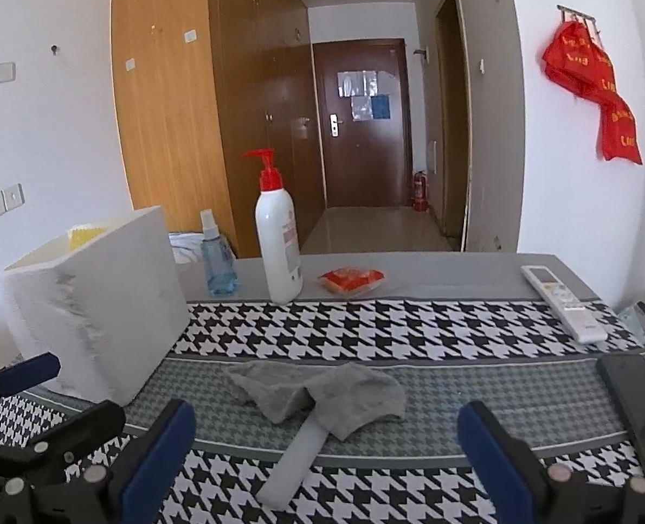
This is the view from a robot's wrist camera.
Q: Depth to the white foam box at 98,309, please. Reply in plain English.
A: Close to 24.8 centimetres.
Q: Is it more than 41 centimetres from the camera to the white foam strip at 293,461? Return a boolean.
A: False
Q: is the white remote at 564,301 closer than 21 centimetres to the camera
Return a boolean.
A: False
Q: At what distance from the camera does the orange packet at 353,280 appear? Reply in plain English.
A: 42.9 centimetres.
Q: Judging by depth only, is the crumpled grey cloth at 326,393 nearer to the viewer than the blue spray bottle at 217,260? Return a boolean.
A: True
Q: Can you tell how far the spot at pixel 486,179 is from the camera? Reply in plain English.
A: That's 161.3 centimetres.
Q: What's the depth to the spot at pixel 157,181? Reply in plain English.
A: I'd say 149.3 centimetres.
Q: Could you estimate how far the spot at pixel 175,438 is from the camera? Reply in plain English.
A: Estimated at 8.5 centimetres.
